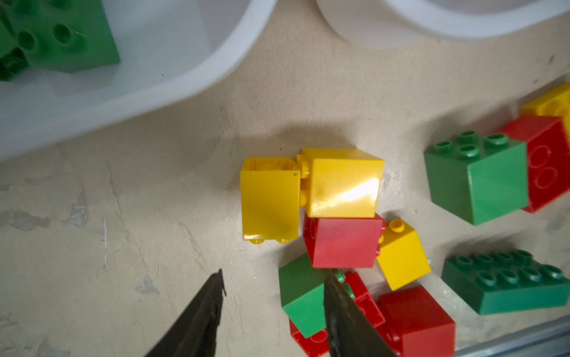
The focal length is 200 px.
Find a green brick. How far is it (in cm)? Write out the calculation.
Position in the image: (476, 167)
Edges: (474, 132), (479, 224)
Span in the image = sqrt((479 - 474)**2 + (224 - 132)**2) = 92 px
True span ~ 5.3 cm
Depth = focal length * true span / span in the image = 200 * 5.3 / 92 = 11.5 cm
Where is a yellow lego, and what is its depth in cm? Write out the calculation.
Position in the image: (402, 259)
Edges: (388, 226), (413, 281)
Span in the image = sqrt((413 - 388)**2 + (281 - 226)**2) = 60 px
True span ~ 4.3 cm
Depth = focal length * true span / span in the image = 200 * 4.3 / 60 = 14.3 cm
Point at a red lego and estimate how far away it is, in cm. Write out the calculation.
Position in the image: (341, 241)
Edges: (304, 241), (378, 241)
Span in the image = 378 - 304 = 74 px
True span ~ 4.8 cm
Depth = focal length * true span / span in the image = 200 * 4.8 / 74 = 13.0 cm
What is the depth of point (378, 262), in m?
0.15
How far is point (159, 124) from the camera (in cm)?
12.6
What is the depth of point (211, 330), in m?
0.08
